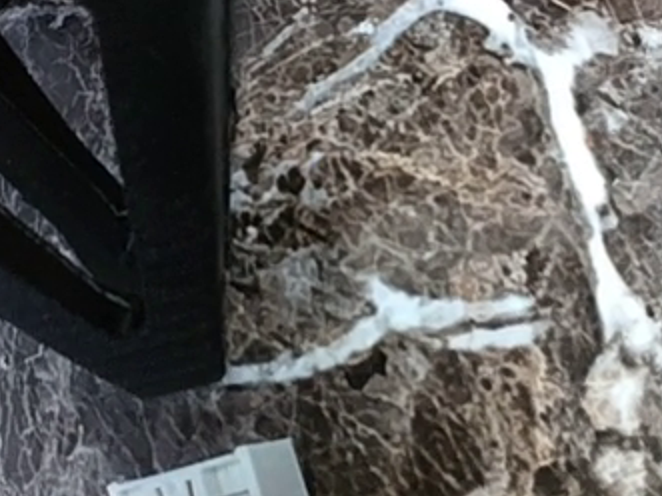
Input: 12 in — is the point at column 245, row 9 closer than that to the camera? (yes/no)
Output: yes
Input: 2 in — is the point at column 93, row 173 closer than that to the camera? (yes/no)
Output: no
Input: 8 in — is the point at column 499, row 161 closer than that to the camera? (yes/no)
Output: yes
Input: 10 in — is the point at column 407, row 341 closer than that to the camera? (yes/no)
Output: yes
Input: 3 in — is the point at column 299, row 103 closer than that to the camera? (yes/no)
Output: no
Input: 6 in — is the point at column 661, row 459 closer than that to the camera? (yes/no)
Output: yes
